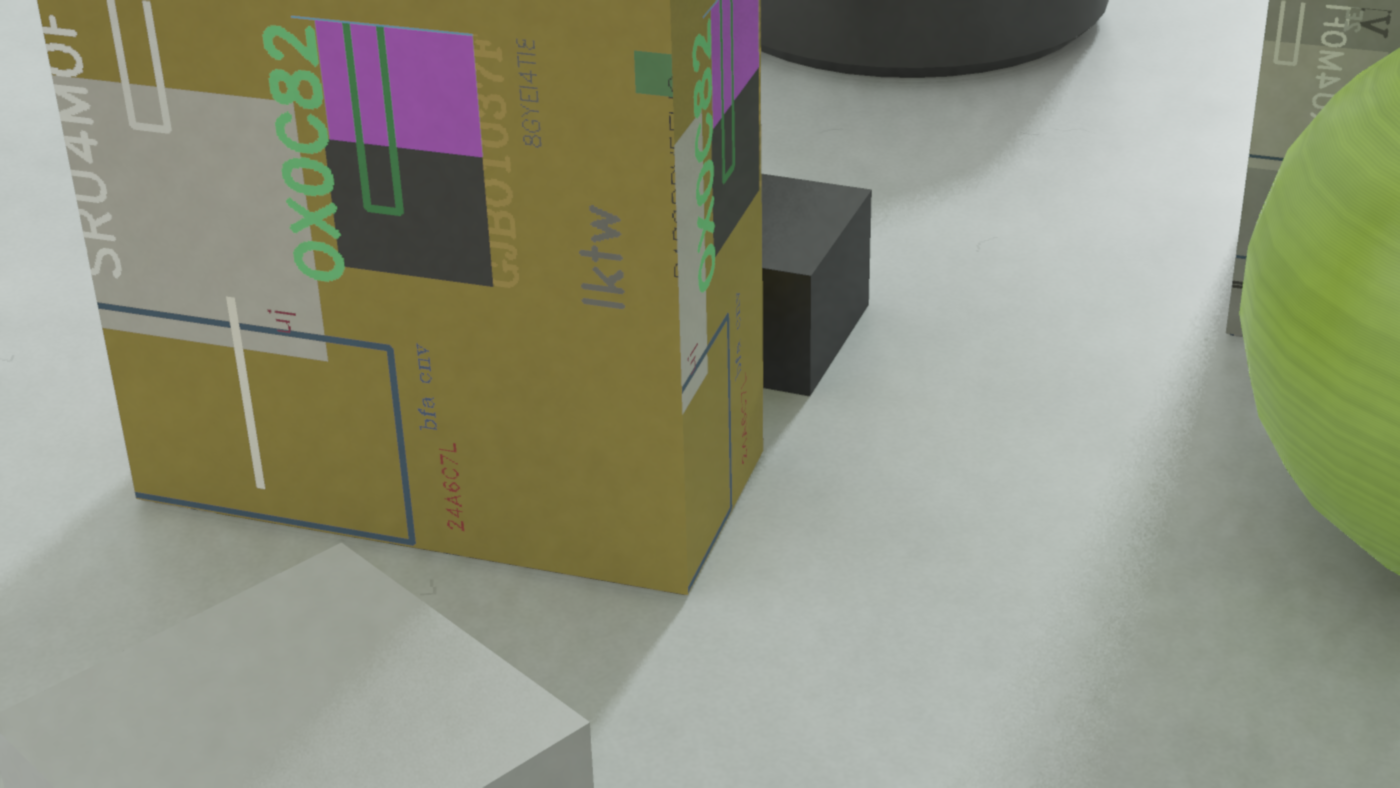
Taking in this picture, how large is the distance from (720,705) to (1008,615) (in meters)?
0.04

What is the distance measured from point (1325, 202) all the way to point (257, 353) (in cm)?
14.4

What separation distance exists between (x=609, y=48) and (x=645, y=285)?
32mm

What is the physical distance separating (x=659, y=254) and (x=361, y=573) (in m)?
0.06

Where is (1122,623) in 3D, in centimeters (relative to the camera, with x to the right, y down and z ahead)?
(5.7, 3.1, 28.1)

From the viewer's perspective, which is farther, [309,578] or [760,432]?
[760,432]

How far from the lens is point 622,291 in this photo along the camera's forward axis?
0.26 meters

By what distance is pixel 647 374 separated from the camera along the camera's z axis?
10.62 inches

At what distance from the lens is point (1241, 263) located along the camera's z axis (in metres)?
0.34

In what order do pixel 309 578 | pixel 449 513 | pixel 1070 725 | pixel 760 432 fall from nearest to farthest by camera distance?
pixel 309 578 < pixel 1070 725 < pixel 449 513 < pixel 760 432

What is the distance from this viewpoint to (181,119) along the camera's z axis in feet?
0.89

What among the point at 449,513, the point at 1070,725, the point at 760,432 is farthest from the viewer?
the point at 760,432

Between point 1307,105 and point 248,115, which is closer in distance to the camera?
point 248,115

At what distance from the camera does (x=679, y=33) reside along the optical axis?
24.7cm

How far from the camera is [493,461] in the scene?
0.28 metres

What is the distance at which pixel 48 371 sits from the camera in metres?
0.34

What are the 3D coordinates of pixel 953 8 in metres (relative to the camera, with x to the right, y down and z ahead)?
(0.053, -0.080, 0.430)

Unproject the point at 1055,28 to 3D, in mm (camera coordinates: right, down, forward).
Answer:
(76, -79, 443)

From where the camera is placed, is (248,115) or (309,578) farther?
(248,115)

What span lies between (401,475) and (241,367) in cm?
2.7

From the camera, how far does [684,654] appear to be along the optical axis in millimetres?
277

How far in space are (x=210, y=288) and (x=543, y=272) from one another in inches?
2.00

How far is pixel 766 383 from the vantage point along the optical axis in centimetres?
33.4
